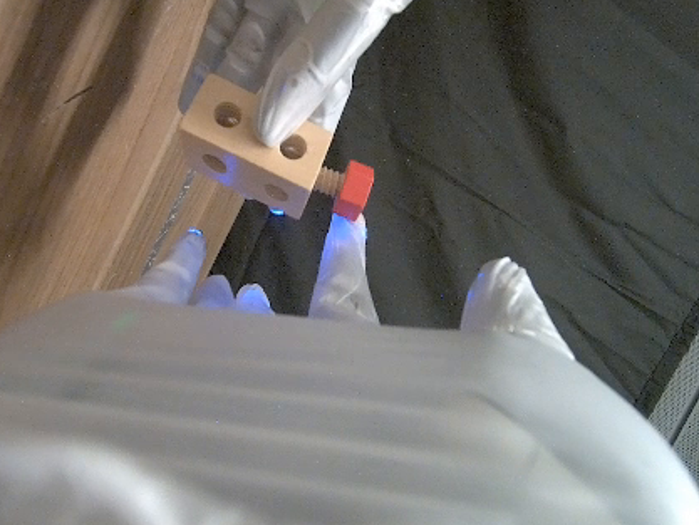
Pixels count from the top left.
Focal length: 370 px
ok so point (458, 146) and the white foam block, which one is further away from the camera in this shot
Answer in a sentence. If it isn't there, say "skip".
skip

what is distance of point (315, 254) to the camera
I need it in inches. Tell me briefly.
Estimated at 26.5 inches.

closest to cam between point (396, 495) and the red screw? Answer in a sentence. If it isn't there, say "skip".
The closer one is point (396, 495).

